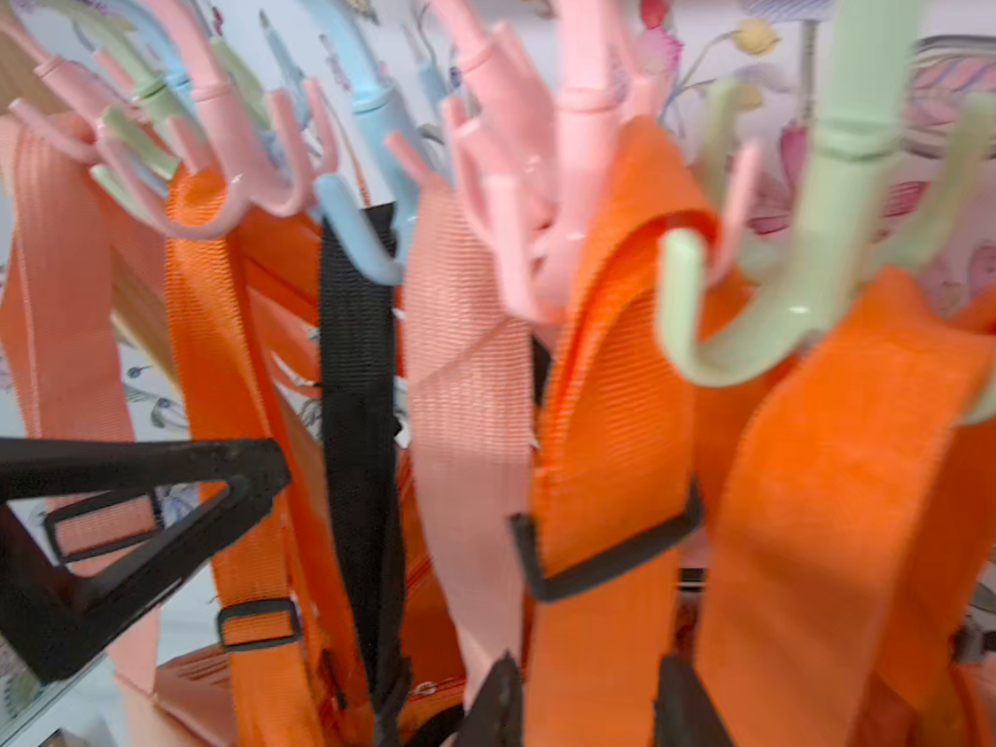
Q1. From the camera's view, does putting your hand on the left side of the orange strap at (609, 485) and pushing move the orange strap at (609, 485) toward the black strap at (354, 304)?
A1. no

Q2. Sorting the black strap at (354, 304) and the orange strap at (609, 485) by pixel row counted from the top, largest first, which ends up first in the list: the black strap at (354, 304) or the orange strap at (609, 485)?
A2. the orange strap

Q3. With y growing downward, would a filter keeping objects whose y is greater than the y of the orange strap at (609, 485) keep the black strap at (354, 304)?
A3. no

Q4. If every pixel's y is replaced by the image height minus y, which side of the black strap at (354, 304) does the orange strap at (609, 485) land on, right or left?
A4. right

